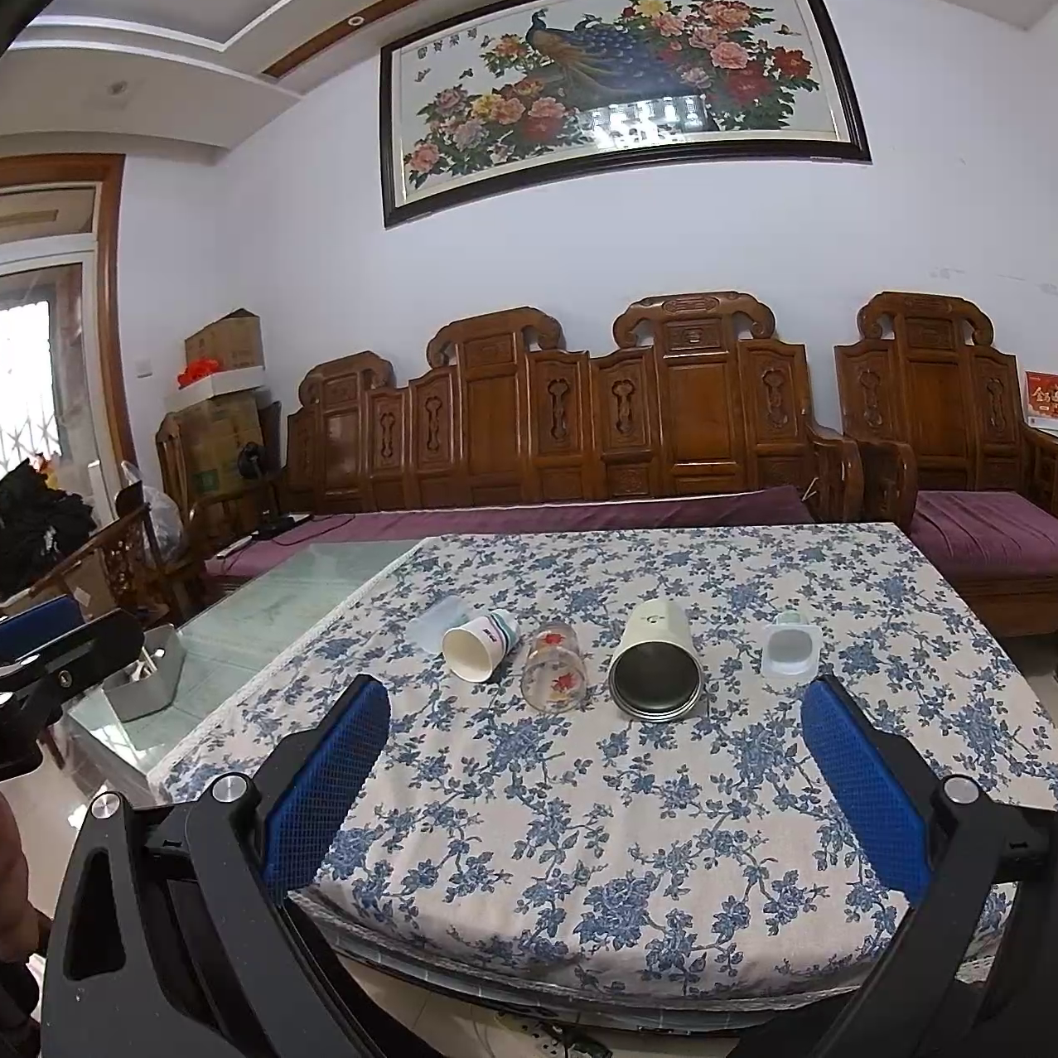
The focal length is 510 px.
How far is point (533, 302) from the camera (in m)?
1.652
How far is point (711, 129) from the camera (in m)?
1.284
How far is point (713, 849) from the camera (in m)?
0.327
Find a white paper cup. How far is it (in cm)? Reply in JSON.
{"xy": [475, 648], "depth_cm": 56.5}
